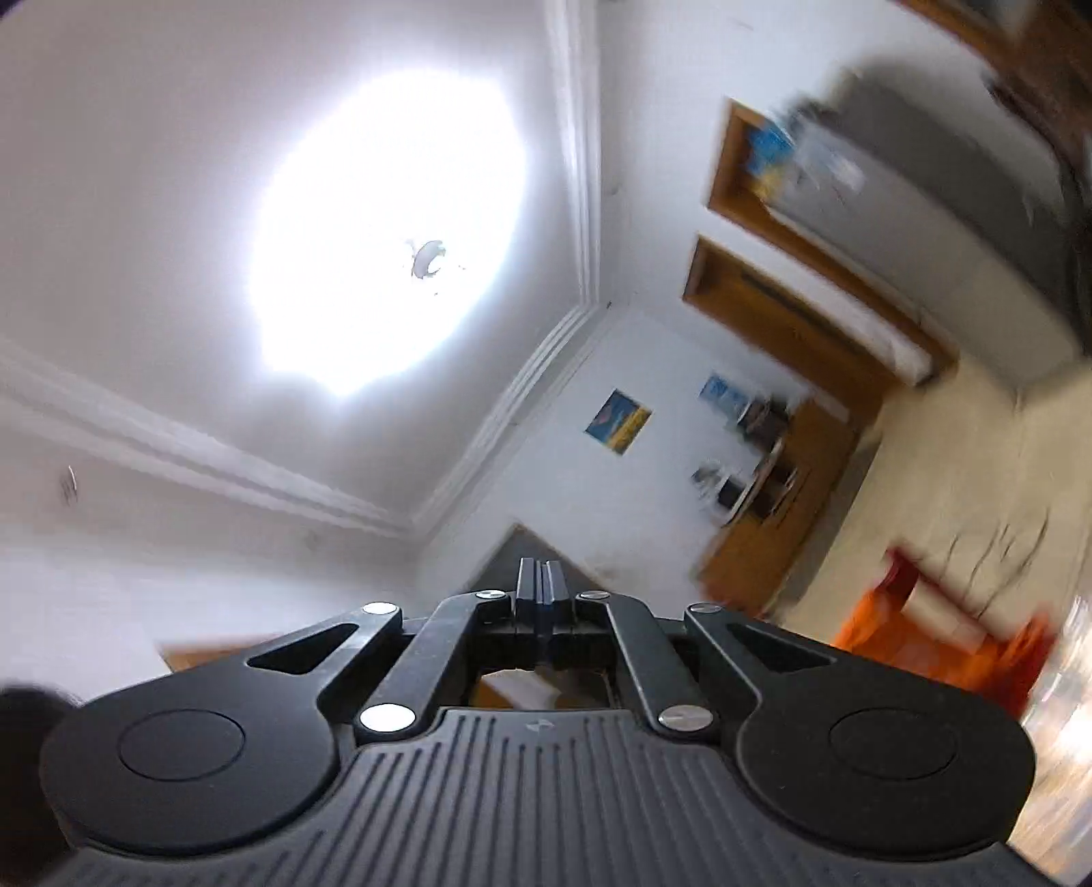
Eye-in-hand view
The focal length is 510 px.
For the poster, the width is 0.38 meters.
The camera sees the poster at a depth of 4.25 meters.
